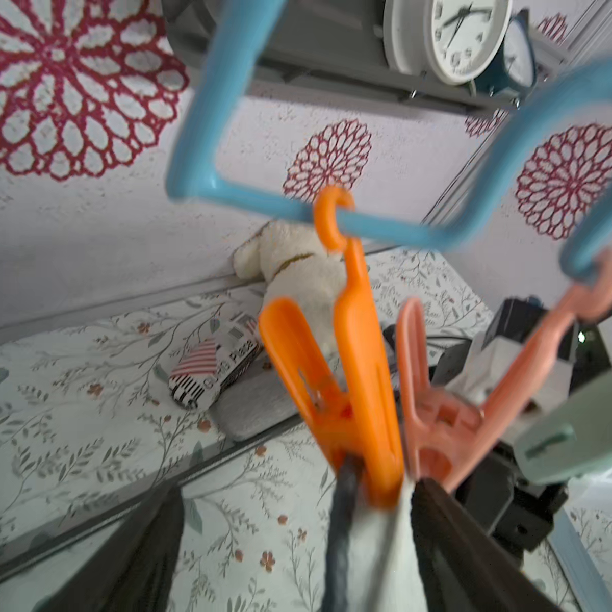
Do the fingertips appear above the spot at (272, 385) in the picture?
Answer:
Nope.
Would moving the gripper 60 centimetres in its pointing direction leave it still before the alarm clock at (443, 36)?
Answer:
nope
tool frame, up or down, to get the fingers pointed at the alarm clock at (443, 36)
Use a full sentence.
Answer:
In the end effector's frame, the vertical direction toward the alarm clock at (443, 36) is up.
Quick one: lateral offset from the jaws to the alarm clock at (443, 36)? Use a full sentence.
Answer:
The lateral offset of the alarm clock at (443, 36) from the gripper fingertips is 5.0 inches to the right.
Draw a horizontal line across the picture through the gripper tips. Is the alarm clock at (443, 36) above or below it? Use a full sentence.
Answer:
The alarm clock at (443, 36) appears above the gripper tips in the picture.
